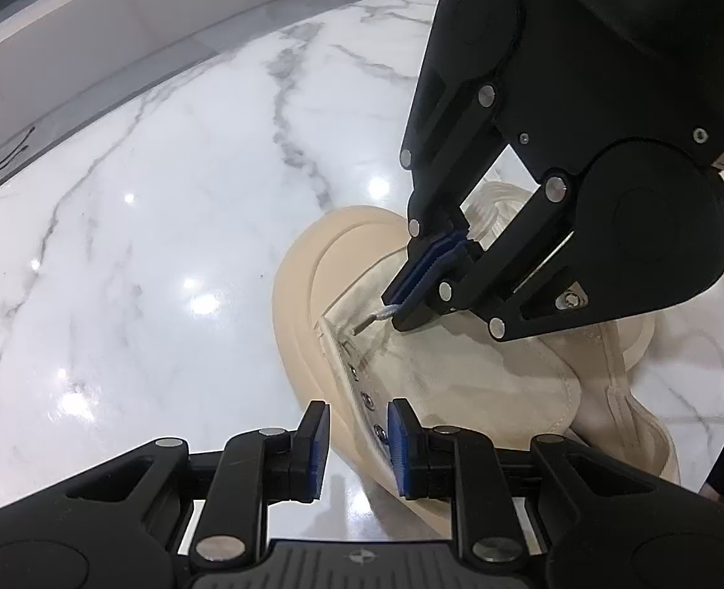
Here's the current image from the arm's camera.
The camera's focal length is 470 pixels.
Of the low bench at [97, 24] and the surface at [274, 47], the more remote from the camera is the low bench at [97, 24].
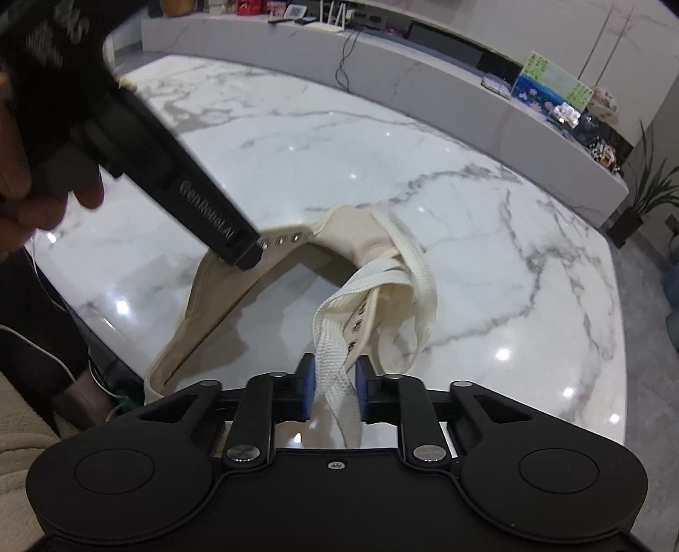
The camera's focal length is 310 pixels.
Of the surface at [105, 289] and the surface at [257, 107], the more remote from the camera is the surface at [257, 107].
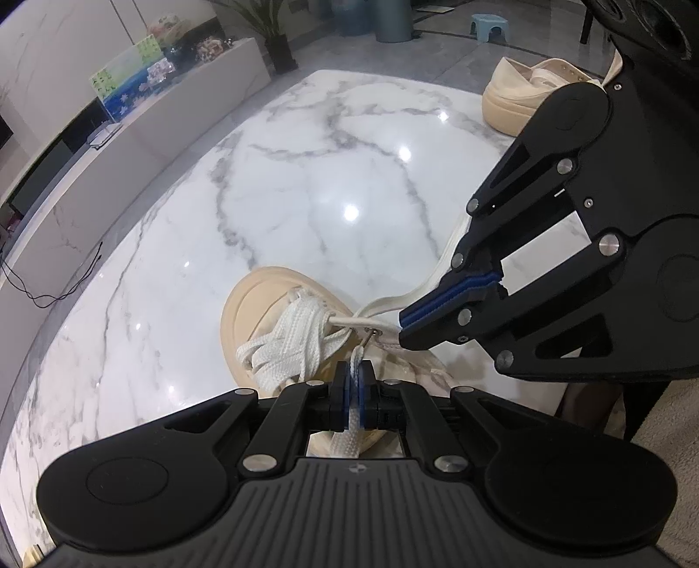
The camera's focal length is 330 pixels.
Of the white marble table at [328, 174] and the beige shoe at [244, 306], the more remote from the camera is the white marble table.
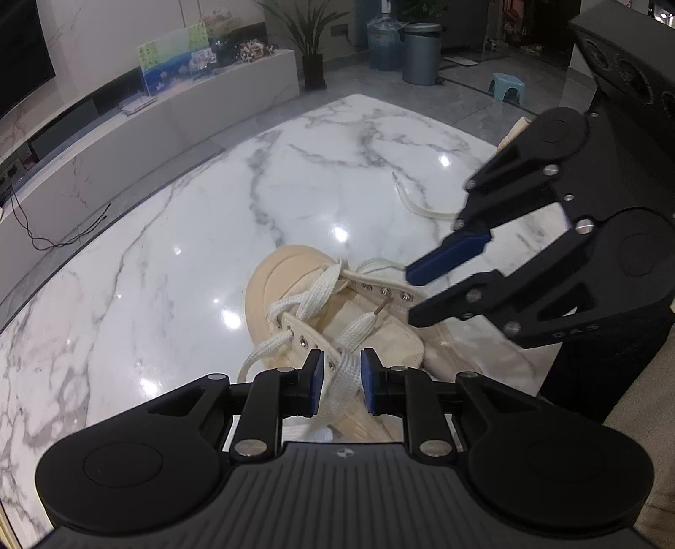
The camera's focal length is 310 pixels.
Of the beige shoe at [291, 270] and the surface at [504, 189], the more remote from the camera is the beige shoe at [291, 270].
